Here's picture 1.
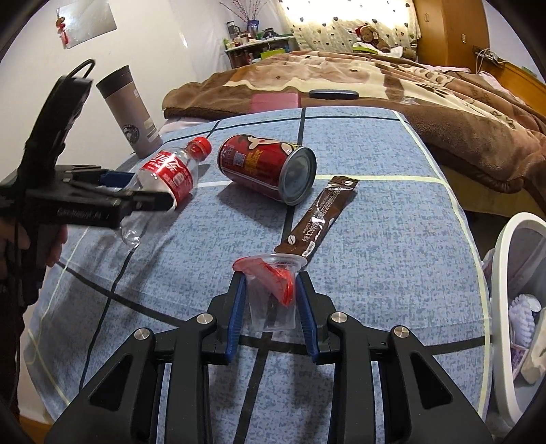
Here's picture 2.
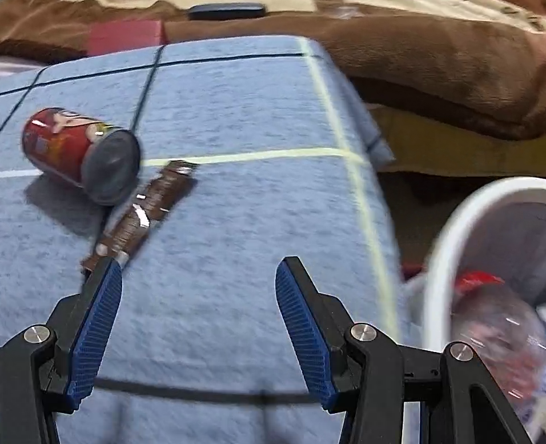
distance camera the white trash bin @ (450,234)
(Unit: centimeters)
19.0 cm.
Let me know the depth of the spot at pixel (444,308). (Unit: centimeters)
16.3 cm.
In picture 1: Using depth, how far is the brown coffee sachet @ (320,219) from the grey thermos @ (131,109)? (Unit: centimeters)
38.6 cm.
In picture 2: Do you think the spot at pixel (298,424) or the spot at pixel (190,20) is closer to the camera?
The spot at pixel (298,424).
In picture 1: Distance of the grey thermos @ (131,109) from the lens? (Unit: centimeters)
28.8 cm.
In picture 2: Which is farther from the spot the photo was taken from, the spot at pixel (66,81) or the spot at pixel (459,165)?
The spot at pixel (459,165).
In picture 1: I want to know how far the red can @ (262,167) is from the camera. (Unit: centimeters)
16.0 cm.
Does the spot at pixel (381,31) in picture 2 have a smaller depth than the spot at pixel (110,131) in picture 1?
Yes.
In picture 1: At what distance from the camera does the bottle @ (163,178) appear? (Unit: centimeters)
18.7 cm.
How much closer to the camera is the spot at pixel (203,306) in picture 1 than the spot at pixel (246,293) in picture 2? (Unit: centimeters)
3.6 cm.
